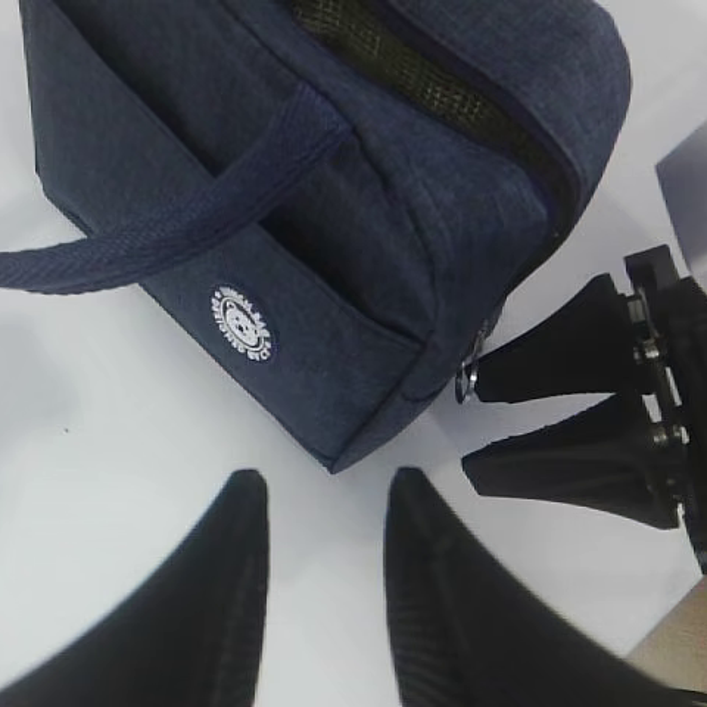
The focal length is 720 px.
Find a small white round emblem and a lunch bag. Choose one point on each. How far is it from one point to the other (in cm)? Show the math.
Small white round emblem: pixel (242, 323), depth ≈ 29.3 cm
Lunch bag: pixel (330, 180), depth ≈ 19.9 cm
Gap across the image ≈ 5.1 cm
Depth gap = 29.3 - 19.9 = 9.4 cm
Total distance = √(gap across the image² + depth gap²) = √(5.1² + 9.4²) = 10.7 cm
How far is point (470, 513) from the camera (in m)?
0.345
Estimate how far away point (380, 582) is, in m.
0.327
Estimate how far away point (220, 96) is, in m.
0.214
